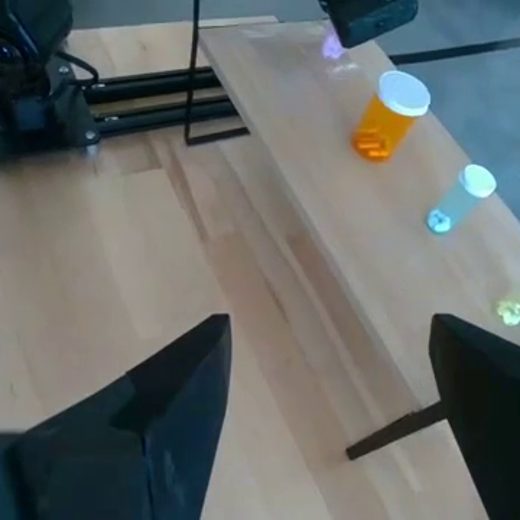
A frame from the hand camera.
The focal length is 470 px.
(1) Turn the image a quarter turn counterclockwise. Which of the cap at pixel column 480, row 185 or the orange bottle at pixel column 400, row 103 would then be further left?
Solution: the orange bottle
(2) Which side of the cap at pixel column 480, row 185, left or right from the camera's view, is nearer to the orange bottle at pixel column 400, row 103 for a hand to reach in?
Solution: left
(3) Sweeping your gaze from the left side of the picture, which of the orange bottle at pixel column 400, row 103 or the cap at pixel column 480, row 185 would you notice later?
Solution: the cap
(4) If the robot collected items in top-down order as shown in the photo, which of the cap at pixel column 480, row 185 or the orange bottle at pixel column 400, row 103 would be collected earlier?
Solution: the orange bottle
